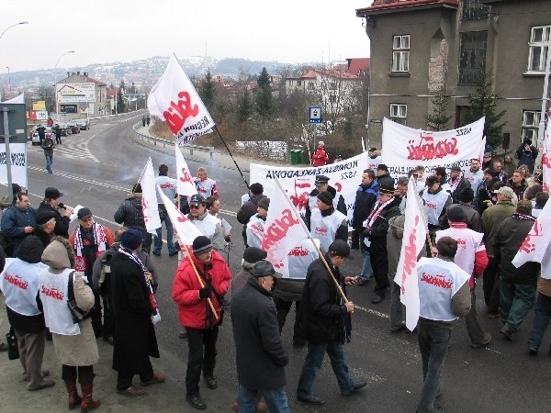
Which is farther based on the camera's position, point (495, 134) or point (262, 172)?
point (495, 134)

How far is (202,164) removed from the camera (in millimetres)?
29000

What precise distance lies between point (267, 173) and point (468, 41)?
57.4 ft

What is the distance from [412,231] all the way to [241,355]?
2133 mm

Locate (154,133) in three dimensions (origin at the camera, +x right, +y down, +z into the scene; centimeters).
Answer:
(-1135, -686, 5288)

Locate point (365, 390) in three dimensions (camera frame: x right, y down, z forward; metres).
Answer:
(0.97, 1.98, 6.05)

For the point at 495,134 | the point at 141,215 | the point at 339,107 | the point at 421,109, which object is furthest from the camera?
the point at 339,107

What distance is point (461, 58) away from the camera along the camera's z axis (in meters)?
24.3

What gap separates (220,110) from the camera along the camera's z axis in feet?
149

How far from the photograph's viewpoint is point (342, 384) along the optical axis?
589 cm

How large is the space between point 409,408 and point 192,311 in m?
2.41

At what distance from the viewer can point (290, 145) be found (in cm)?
3203

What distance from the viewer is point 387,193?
8320mm

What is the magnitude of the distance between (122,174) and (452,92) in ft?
49.5

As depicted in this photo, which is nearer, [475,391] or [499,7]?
[475,391]

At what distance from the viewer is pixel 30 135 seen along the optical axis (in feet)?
149

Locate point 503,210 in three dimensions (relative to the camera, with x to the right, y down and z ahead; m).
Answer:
(3.24, 0.06, 7.98)

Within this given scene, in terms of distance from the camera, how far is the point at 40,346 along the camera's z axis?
6.09 metres

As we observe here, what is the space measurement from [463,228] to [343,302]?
2014mm

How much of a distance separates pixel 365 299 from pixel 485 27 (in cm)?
1829

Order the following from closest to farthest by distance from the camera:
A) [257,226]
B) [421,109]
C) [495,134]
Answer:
[257,226]
[495,134]
[421,109]

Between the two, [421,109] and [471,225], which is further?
[421,109]

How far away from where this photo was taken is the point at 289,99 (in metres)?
67.3
